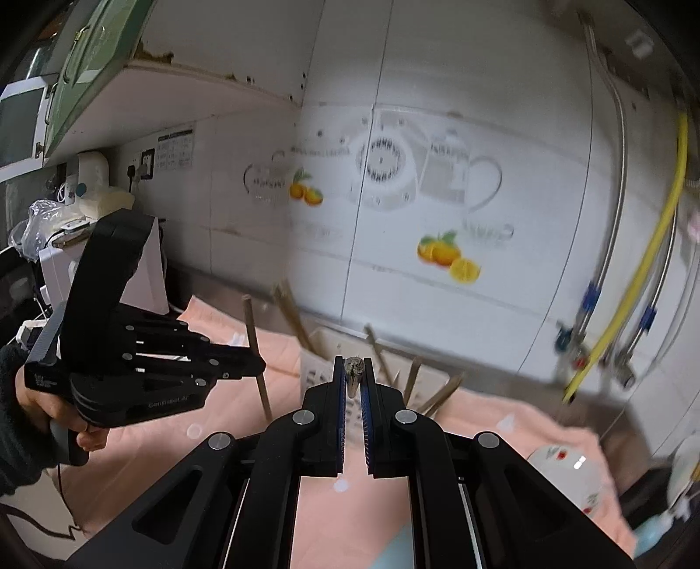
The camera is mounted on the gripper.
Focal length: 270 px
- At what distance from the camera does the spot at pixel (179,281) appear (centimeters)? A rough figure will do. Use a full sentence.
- Along the camera's viewing axis, the spot at pixel (179,281) is 58 centimeters out.
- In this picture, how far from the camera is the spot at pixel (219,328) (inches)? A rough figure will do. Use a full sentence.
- Looking through the camera, the spot at pixel (219,328) is about 21 inches away.
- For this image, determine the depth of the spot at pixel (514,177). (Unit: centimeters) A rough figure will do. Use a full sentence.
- The z-distance from the camera to the spot at pixel (514,177) is 29 centimeters.
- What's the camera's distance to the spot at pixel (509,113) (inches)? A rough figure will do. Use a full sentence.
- From the lens, the spot at pixel (509,113) is about 10 inches away.
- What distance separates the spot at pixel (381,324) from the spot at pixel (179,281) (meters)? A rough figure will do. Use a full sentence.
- The segment joining the spot at pixel (381,324) and the spot at pixel (179,281) has a length of 0.51 meters.
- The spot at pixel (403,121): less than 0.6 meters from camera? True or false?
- True
